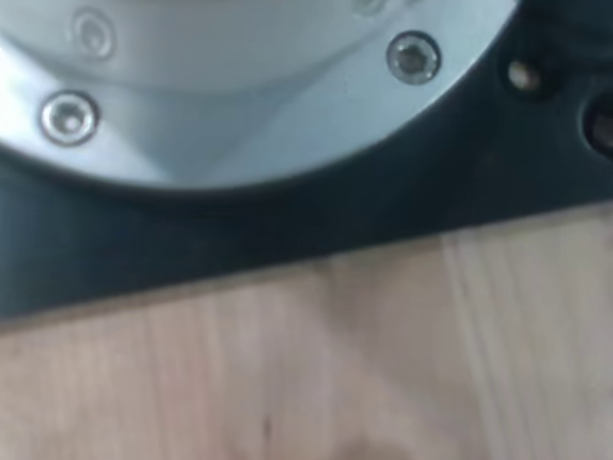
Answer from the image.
Question: For this image, determine the depth of the bare wooden tabletop at x=316, y=393. Answer in a sentence.
Answer: The camera is separated from the bare wooden tabletop at x=316, y=393 by 0.183 m.

Question: Depth reading at the black plate at x=223, y=209? Answer in a sentence.
Answer: The distance between the lens and the black plate at x=223, y=209 is 0.167 m.

Question: Order point x=579, y=10 and point x=199, y=132 by distance to the camera: which is closest? Answer in a sentence.
Answer: Looking at point x=579, y=10 and point x=199, y=132, what sits nearer the lens is point x=199, y=132.

